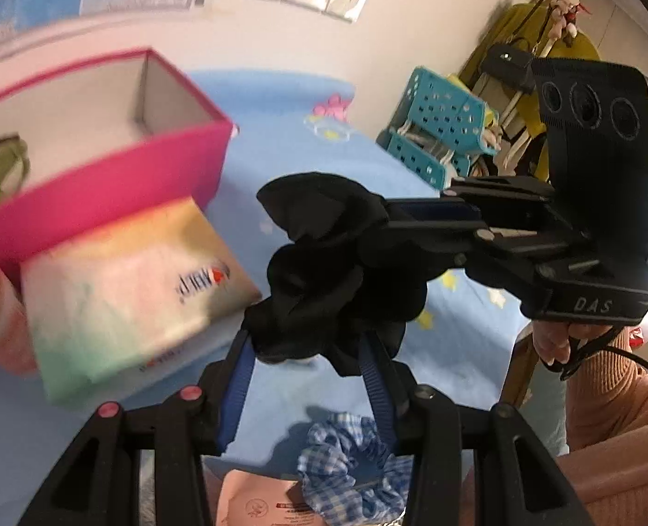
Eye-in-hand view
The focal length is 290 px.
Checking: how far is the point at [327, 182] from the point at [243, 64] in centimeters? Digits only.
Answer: 35
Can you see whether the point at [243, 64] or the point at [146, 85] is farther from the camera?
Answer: point at [243, 64]
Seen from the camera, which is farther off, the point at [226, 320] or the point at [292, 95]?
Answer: point at [292, 95]
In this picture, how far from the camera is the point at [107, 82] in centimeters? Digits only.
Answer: 18
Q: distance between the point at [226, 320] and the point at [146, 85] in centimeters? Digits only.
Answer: 27
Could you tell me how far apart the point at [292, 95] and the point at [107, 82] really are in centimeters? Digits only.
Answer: 30
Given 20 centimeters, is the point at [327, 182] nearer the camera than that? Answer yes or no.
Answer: yes
